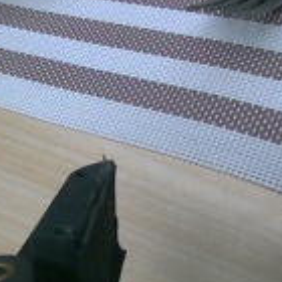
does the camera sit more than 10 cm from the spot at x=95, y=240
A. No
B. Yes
A. No
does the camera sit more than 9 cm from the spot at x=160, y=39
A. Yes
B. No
A. Yes
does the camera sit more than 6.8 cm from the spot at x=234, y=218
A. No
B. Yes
B. Yes
